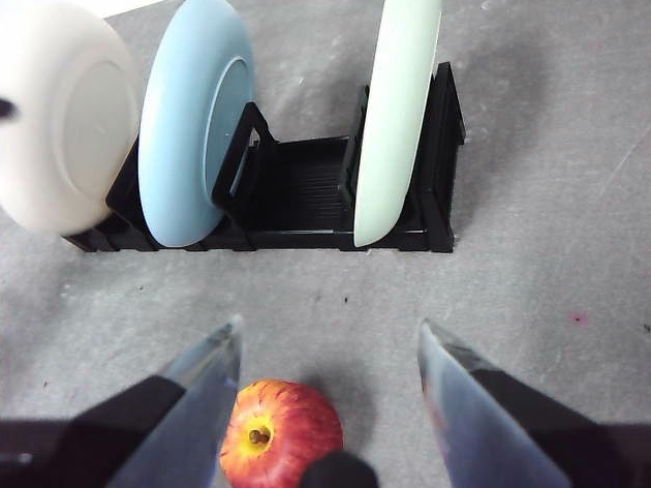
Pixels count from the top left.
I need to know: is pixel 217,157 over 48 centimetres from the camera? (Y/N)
N
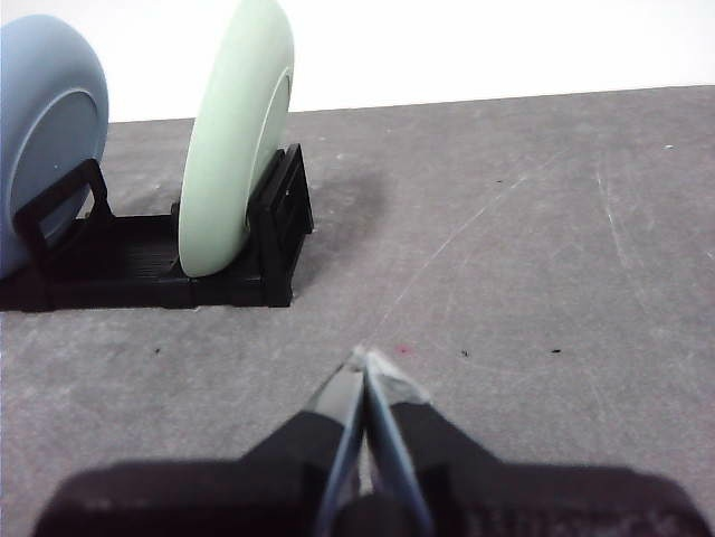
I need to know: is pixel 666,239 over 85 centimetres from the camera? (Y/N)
N
